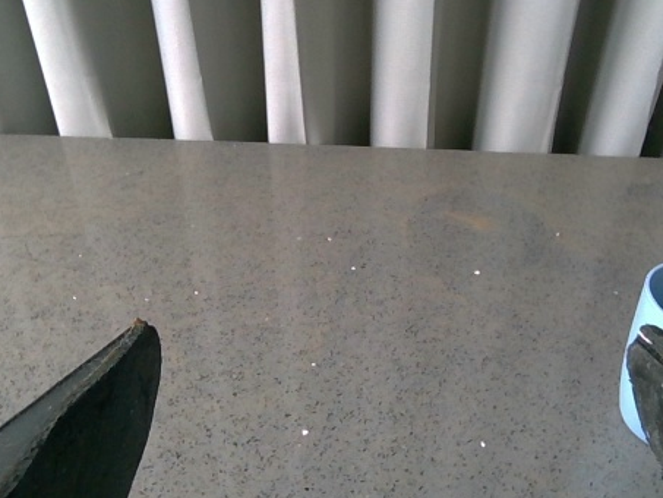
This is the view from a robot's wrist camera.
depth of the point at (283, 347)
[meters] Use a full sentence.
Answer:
The z-distance from the camera to the point at (283, 347) is 0.44 m.
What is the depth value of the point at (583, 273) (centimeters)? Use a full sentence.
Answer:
The point at (583, 273) lies at roughly 52 cm from the camera.
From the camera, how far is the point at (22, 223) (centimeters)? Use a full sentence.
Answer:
The point at (22, 223) has a depth from the camera of 59 cm.
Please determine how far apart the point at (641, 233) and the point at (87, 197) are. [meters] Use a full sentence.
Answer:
The segment joining the point at (641, 233) and the point at (87, 197) has a length of 0.58 m.
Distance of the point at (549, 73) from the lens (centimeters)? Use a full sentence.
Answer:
The point at (549, 73) appears at a camera distance of 66 cm.
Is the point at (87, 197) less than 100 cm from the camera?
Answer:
yes
